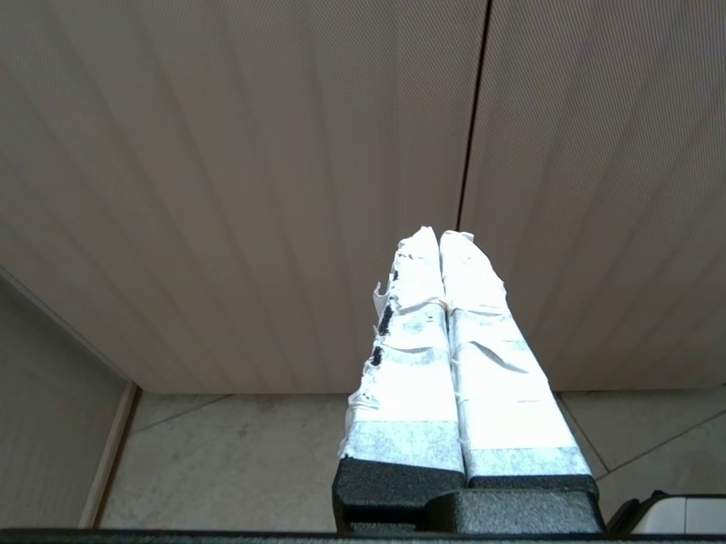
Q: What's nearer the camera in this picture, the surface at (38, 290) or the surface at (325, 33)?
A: The surface at (325, 33).
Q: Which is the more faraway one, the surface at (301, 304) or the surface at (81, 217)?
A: The surface at (301, 304).
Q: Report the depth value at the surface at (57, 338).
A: About 24.9 inches.
